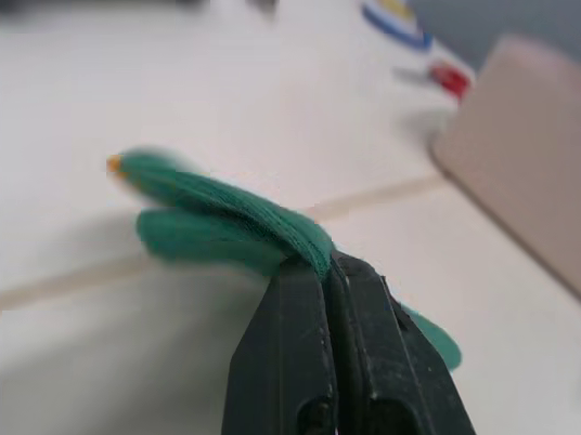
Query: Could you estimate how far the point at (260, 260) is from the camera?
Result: 9.5 cm
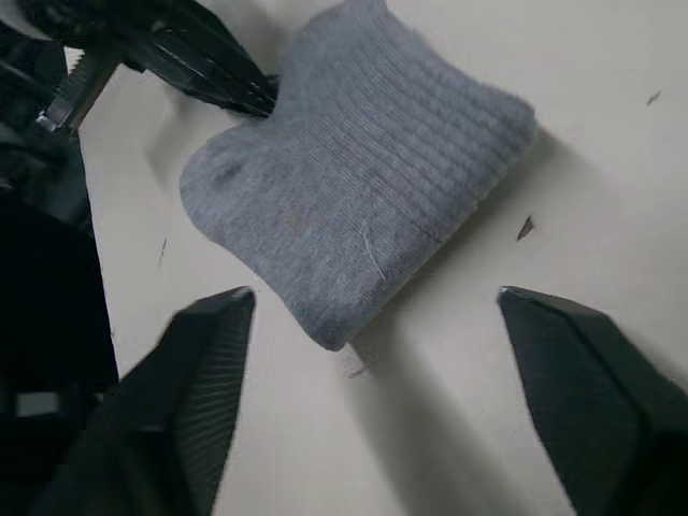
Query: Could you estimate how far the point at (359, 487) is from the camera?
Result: 12.2 cm
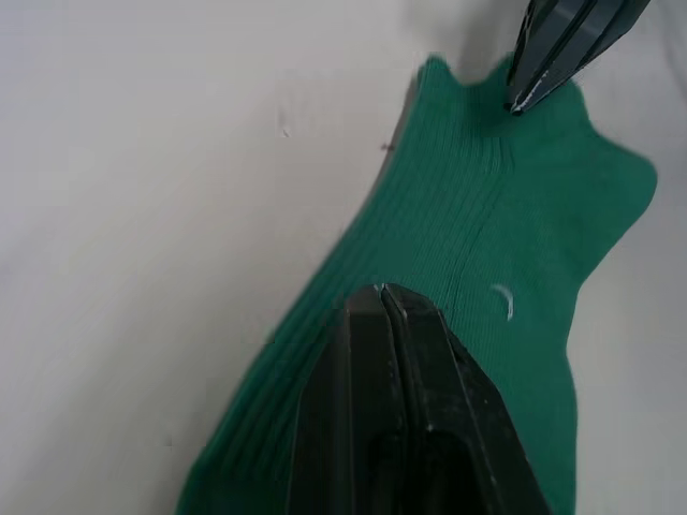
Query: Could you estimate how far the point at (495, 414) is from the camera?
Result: 6.1 cm
